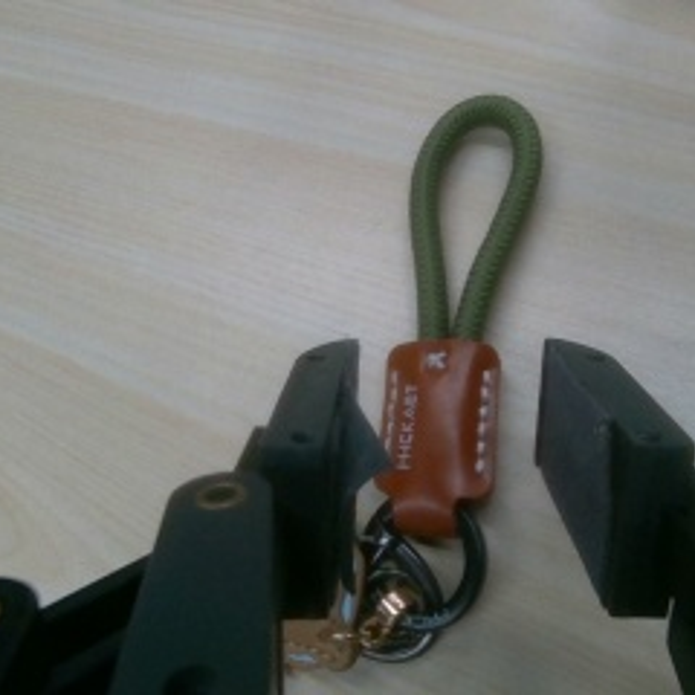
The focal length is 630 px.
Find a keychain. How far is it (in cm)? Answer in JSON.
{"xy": [441, 372], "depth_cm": 13.1}
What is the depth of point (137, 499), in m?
0.16
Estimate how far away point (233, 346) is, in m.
0.16
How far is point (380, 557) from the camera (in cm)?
12.8
